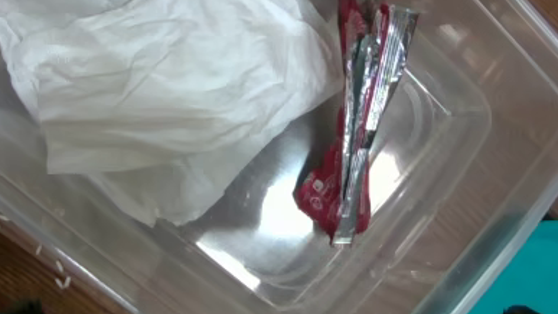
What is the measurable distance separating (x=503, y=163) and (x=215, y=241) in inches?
7.14

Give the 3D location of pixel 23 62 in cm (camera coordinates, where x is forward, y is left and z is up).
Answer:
(22.3, 12.3, 4.5)

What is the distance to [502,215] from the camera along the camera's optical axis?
0.201m

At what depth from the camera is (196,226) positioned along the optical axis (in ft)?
0.868

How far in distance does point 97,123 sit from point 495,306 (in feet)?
0.873

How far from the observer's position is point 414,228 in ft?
0.952

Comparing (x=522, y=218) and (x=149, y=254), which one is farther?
(x=149, y=254)

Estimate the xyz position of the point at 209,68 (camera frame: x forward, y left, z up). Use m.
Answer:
(0.226, 0.033, 0.043)

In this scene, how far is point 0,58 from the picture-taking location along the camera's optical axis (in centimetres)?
24.3

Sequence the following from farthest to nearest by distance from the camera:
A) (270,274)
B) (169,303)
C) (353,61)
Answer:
(270,274), (169,303), (353,61)

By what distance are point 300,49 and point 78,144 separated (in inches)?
4.54

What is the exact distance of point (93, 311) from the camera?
0.263m

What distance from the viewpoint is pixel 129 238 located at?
0.247m

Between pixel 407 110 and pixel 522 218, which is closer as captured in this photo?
pixel 522 218

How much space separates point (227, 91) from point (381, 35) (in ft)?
0.253

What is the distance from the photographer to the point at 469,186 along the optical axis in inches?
11.65

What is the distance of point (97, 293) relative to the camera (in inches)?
10.32

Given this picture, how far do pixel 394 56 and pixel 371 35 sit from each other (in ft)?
0.046

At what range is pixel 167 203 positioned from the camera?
234mm

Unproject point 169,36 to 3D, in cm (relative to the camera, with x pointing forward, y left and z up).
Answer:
(22.5, 5.3, 5.8)

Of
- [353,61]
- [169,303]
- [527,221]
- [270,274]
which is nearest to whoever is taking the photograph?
[527,221]

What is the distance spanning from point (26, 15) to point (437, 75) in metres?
0.224

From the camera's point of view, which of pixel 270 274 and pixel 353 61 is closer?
pixel 353 61
